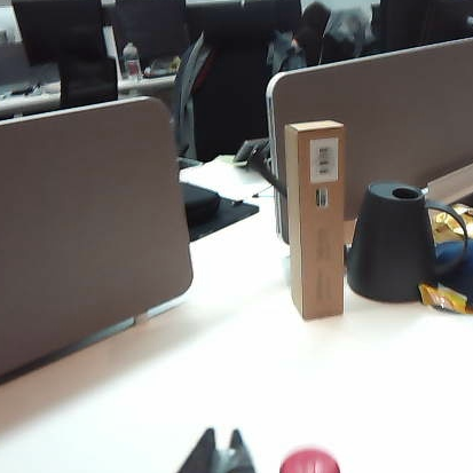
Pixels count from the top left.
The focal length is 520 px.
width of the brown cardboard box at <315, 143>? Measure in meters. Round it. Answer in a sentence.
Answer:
A gripper closing on the brown cardboard box at <315, 143> needs an opening of about 0.08 m.
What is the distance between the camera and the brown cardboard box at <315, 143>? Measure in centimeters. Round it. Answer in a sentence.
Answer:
In this image, the depth of the brown cardboard box at <315, 143> is roughly 69 cm.
